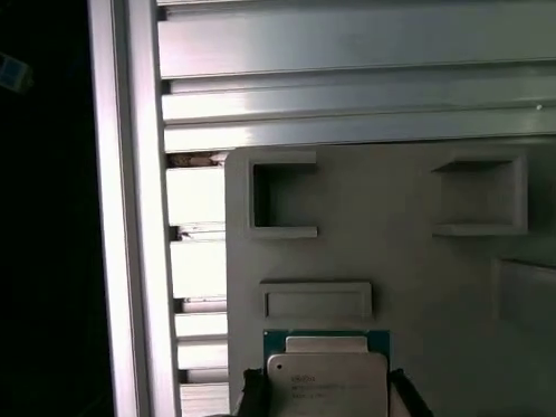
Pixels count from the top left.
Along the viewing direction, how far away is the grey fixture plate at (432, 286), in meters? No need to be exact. 0.23 m.
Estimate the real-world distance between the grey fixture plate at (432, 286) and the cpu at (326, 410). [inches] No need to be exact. 4 in.
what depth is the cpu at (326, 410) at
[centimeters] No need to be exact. 15 cm.
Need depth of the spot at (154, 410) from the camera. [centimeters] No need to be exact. 24 cm.
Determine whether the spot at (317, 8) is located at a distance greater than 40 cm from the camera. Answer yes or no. No.
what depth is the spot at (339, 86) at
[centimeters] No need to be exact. 24 cm.
